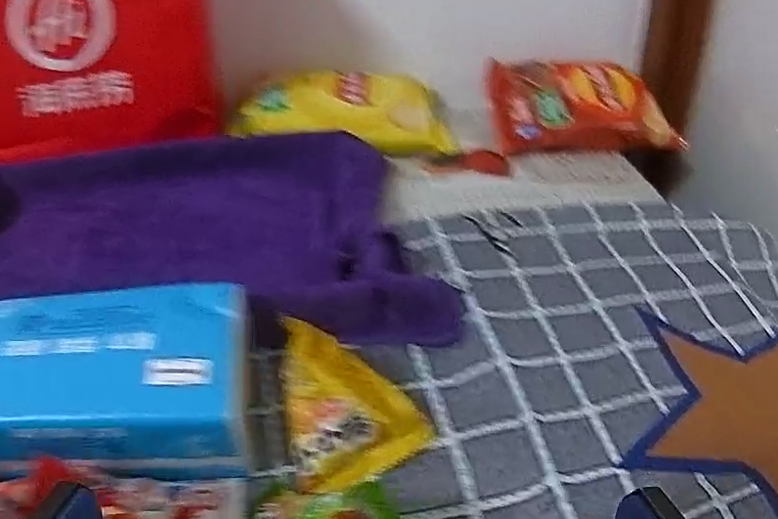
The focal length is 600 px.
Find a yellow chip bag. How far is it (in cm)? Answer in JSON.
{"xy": [355, 424], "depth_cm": 27.2}
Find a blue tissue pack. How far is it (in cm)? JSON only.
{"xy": [121, 380], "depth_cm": 25.0}
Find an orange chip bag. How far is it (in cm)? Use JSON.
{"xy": [550, 107], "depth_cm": 52.3}
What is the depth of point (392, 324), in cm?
34.0
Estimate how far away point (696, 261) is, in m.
0.41
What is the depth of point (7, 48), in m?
0.39
